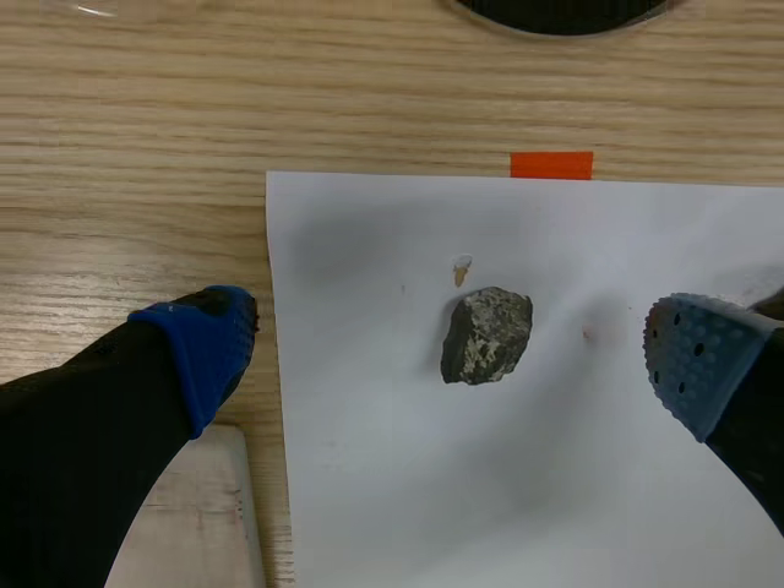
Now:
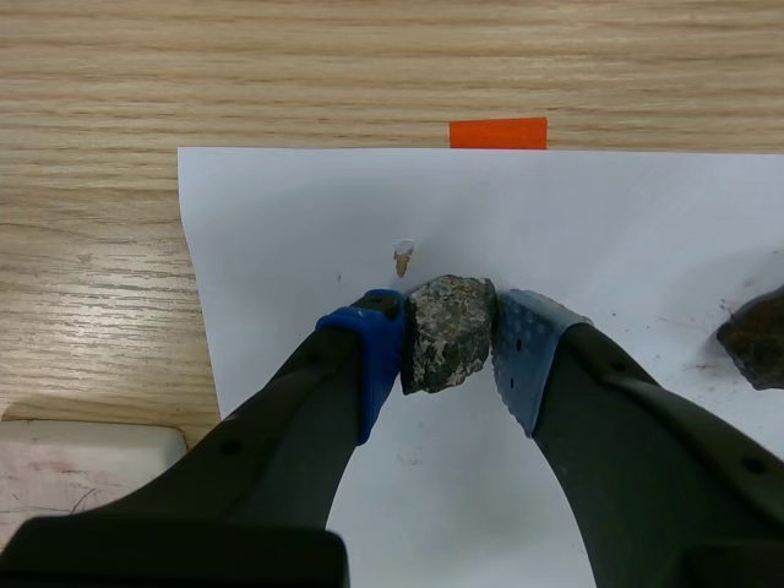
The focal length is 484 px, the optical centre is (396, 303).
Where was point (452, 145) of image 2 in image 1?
[512, 173]
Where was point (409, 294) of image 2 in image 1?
[464, 298]
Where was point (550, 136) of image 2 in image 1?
[594, 167]
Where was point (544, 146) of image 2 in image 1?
[589, 176]
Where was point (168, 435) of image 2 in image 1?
[232, 432]
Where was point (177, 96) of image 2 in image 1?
[273, 124]
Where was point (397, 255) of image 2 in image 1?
[456, 268]
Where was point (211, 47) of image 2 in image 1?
[309, 83]
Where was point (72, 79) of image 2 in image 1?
[177, 107]
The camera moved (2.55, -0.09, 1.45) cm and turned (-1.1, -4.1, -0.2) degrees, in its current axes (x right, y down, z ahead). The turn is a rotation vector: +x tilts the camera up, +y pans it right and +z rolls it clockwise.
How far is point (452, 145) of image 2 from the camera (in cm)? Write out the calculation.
In image 1: (512, 173)
Lens distortion: small
With the camera's turn undone = (512, 173) rotated by (1.1, 4.1, 0.2) degrees = (551, 161)
Shift in x = 551 - 452 = 99 px
Pixels from centre = 551 - 396 = 155 px
Depth = (focal length * move right - pixels from centre * move ahead) / shift = (484 * 2.55 - 155 * 1.45) / 99 = (1234.2 - 224.75) / 99 = 1009.45 / 99 = 10.2 cm
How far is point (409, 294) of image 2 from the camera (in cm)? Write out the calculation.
In image 1: (464, 298)
Lens distortion: small
With the camera's turn undone = (464, 298) rotated by (1.1, 4.1, 0.2) degrees = (500, 289)
Shift in x = 500 - 409 = 91 px
Pixels from centre = 500 - 396 = 104 px
Depth = (focal length * move right - pixels from centre * move ahead) / shift = (484 * 2.55 - 104 * 1.45) / 91 = (1234.2 - 150.8) / 91 = 1083.4 / 91 = 11.9 cm
